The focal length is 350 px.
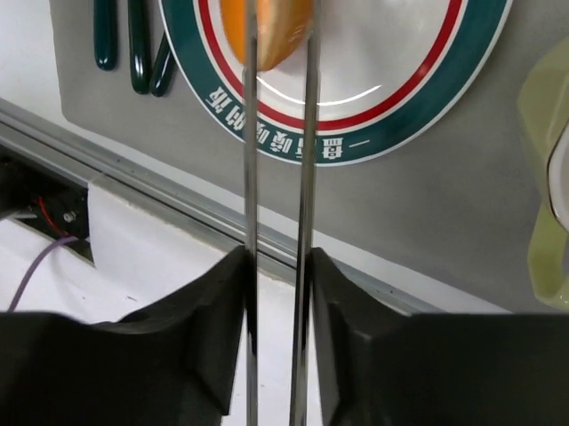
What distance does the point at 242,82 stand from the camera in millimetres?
237

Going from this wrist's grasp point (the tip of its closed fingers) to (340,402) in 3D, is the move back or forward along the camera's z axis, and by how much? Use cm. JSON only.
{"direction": "back", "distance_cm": 7.9}

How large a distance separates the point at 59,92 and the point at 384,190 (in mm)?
309

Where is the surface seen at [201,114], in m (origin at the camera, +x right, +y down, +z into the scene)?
(-0.070, -0.073, 0.266)

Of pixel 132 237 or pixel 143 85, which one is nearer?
pixel 143 85

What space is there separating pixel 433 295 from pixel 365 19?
0.204 m

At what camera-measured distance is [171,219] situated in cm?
34.3

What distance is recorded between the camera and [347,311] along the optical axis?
0.261 feet

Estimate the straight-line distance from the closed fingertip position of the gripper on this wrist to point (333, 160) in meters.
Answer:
0.099

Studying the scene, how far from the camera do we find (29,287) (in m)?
0.522

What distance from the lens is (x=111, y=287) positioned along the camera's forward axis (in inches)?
17.21

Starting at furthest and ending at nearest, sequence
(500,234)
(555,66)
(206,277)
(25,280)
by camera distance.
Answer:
(25,280), (500,234), (555,66), (206,277)

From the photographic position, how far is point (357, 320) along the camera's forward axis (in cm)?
7.2

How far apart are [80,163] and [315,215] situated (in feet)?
0.858

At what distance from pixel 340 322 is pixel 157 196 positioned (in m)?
0.307

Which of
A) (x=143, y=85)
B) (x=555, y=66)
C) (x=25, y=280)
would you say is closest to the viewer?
(x=555, y=66)

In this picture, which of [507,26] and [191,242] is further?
[191,242]

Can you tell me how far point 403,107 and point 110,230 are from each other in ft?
1.085

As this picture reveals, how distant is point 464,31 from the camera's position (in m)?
0.178

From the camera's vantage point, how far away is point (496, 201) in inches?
8.52

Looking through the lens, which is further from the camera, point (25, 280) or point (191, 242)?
point (25, 280)

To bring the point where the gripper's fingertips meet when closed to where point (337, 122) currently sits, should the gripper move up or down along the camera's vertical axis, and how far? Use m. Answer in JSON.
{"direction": "up", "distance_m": 0.076}

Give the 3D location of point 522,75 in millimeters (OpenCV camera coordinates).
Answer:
(123, -72, 185)

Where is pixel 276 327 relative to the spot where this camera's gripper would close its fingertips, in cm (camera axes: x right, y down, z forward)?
(-1.0, 9.8, 20.1)

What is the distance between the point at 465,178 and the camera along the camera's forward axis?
217mm

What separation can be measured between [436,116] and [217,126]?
15.5 centimetres

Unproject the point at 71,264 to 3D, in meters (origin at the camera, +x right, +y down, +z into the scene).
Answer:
(-0.287, 0.070, 0.449)
